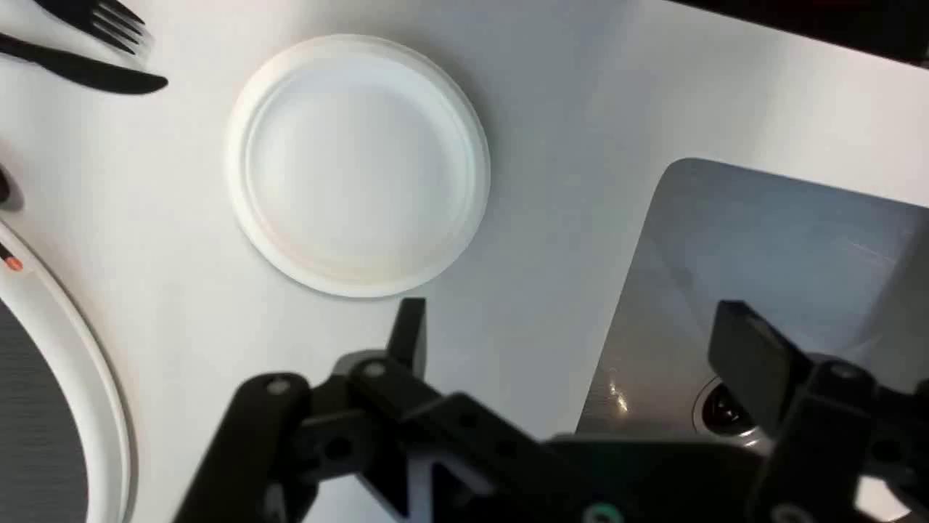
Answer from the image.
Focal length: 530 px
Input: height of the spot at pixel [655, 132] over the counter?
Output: The spot at pixel [655, 132] is 0 inches above the counter.
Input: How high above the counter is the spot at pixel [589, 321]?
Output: Relative to the counter, the height of the spot at pixel [589, 321] is 0 inches.
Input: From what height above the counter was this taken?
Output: The camera is 13 inches above the counter.
